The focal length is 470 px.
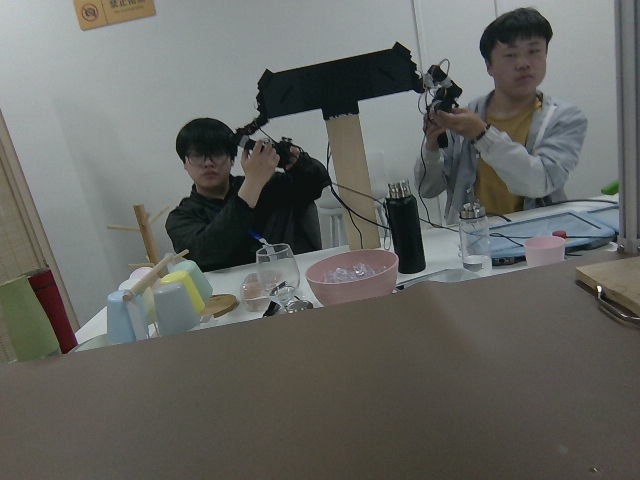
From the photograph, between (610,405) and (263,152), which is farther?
(263,152)

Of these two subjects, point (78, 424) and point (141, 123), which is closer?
point (78, 424)

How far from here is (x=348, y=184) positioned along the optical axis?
1.32m

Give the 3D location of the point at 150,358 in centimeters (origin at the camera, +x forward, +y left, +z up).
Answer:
(71.8, 26.3, -17.9)

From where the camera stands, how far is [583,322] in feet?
1.88

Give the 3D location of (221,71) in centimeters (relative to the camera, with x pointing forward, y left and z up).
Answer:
(246.0, 52.5, 90.5)

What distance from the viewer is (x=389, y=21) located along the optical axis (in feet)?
7.96

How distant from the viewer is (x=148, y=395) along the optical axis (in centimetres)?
61.4

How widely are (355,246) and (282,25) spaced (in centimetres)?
158.3

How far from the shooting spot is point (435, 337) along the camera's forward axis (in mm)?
609

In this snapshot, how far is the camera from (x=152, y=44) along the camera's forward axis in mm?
2410

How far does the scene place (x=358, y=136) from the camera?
128.8cm

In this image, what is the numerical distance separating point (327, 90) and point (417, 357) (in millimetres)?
885

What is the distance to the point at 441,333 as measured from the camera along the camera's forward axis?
0.61m

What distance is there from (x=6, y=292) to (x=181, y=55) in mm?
1947

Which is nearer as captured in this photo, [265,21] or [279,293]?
[279,293]

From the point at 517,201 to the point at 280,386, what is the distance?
4.018ft

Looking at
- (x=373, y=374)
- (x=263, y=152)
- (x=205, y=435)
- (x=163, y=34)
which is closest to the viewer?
(x=205, y=435)

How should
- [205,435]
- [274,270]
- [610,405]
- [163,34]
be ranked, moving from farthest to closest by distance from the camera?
[163,34], [274,270], [205,435], [610,405]

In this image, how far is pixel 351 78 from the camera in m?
1.25

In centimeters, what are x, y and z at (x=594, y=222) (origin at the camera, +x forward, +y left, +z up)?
(111.4, -65.7, 4.8)

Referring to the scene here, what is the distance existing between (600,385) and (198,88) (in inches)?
95.41

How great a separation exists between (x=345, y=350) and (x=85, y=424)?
13.33 inches
